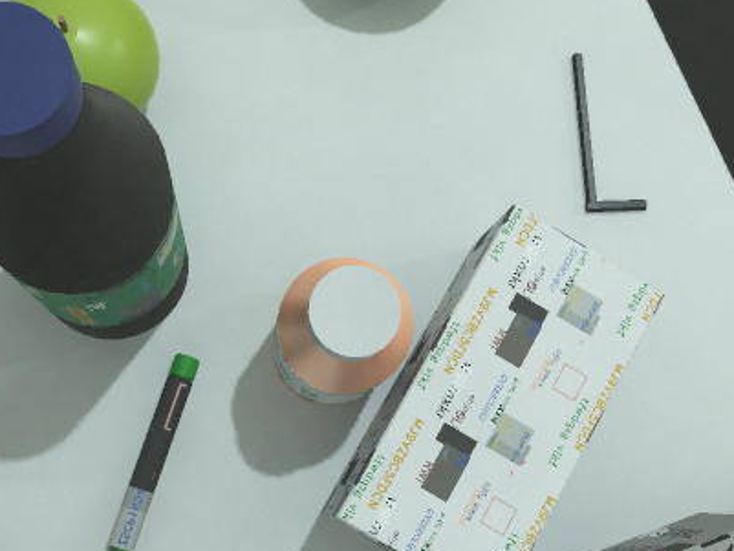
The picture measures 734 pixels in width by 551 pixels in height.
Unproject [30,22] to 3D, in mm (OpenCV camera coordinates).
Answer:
(-72, -54, 251)

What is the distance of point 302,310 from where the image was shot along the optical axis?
391 millimetres

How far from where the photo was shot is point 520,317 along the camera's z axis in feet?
1.34

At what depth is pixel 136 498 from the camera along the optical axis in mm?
450

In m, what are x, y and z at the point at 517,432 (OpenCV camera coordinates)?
(0.052, 0.055, 0.402)

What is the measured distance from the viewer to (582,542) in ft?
1.56

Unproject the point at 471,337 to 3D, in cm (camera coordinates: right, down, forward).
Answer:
(3.7, 2.2, 40.6)

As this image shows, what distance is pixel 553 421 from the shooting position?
404 mm

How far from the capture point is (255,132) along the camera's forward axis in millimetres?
491

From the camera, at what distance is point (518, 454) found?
1.313 feet

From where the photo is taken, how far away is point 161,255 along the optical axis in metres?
0.37

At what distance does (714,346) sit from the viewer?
49.6cm
